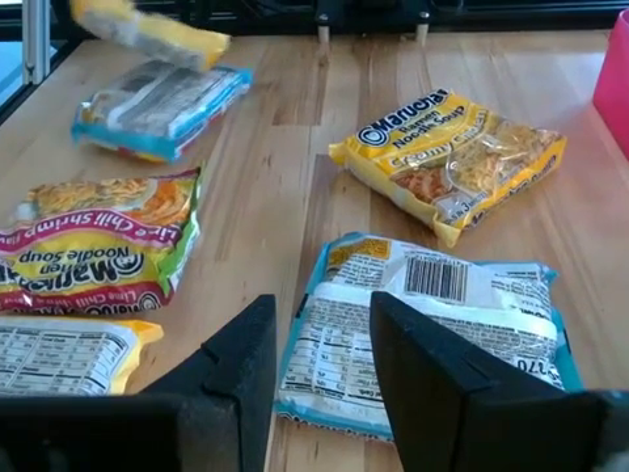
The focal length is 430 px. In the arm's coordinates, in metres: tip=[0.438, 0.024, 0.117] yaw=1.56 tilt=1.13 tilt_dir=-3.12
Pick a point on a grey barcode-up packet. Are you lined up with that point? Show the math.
Grey barcode-up packet: at (492, 317)
Going straight down, the gripper lands at: (329, 460)
Offset right in the picture ≈ 0.081 m
Offset up in the picture ≈ 0.051 m
Picture right, in the arm's axes = (cos(yaw), sin(yaw)) = (cos(1.56), sin(1.56)) = (0.011, 1.000)
Picture up, in the arm's axes = (-sin(yaw), cos(yaw)) = (-1.000, 0.011)
Move = offset right × picture right + offset up × picture up = 0.081 × (0.011, 1.000) + 0.051 × (-1.000, 0.011) = (-0.050, 0.082) m
New position = tip + move = (0.438, 0.024) + (-0.050, 0.082) = (0.388, 0.106) m
Distance to move = √((-0.050)² + 0.082²) = 0.096 m
Lined up (within 0.02 m)? 0.096 ≥ 0.02, so no
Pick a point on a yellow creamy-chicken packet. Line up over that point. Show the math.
Yellow creamy-chicken packet: at (451, 148)
Going straight down, the gripper lands at: (329, 460)
Offset right in the picture ≈ 0.096 m
Offset up in the picture ≈ 0.183 m
Picture right, in the arm's axes = (cos(yaw), sin(yaw)) = (cos(1.56), sin(1.56)) = (0.011, 1.000)
Picture up, in the arm's axes = (-sin(yaw), cos(yaw)) = (-1.000, 0.011)
Move = offset right × picture right + offset up × picture up = 0.096 × (0.011, 1.000) + 0.183 × (-1.000, 0.011) = (-0.182, 0.098) m
New position = tip + move = (0.438, 0.024) + (-0.182, 0.098) = (0.256, 0.122) m
Distance to move = √((-0.182)² + 0.098²) = 0.207 m
Already lined up (within 0.02 m)? 0.207 ≥ 0.02, so no
